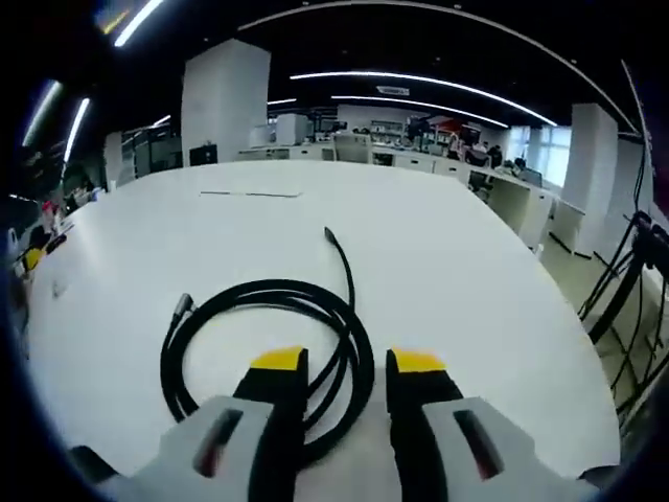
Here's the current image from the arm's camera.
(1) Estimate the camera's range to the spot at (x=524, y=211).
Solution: 204.6 cm
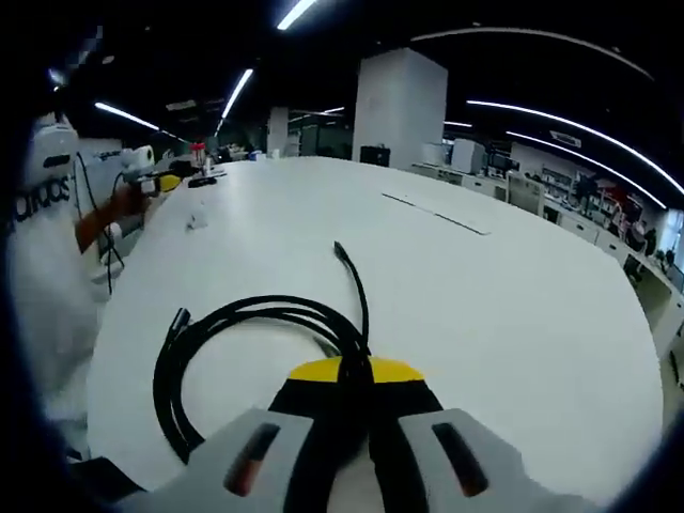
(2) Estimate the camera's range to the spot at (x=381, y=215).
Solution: 41.7 cm
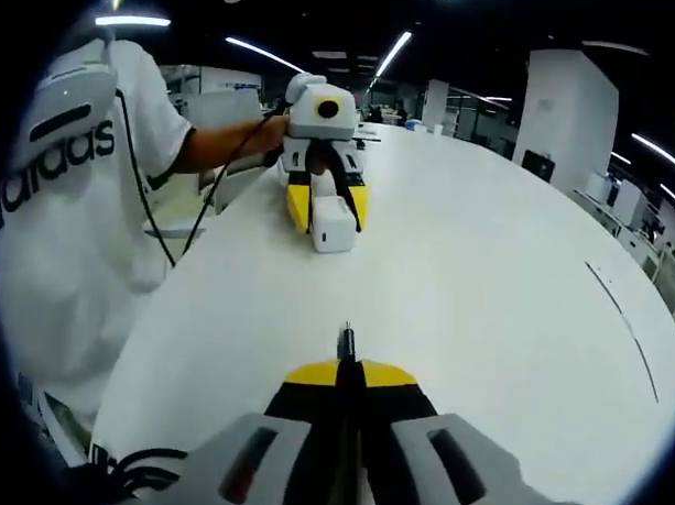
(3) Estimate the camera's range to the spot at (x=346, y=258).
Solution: 21.0 cm
